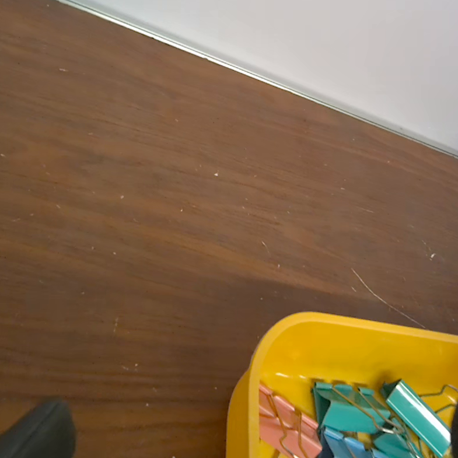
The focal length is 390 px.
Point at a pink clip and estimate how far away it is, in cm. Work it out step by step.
Location: (288, 430)
Edges: (271, 444), (297, 408)
Size in pixels = sqrt((297 - 271)^2 + (444 - 408)^2) = 44 px
Actual size ≈ 2.8 cm
Depth = focal length * actual size / size in pixels = 390 * 2.8 / 44 = 24.8 cm
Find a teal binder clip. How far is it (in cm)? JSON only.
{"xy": [346, 406], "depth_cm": 27.7}
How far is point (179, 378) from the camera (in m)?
0.25
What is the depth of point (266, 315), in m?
0.31
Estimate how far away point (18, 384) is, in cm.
21.7
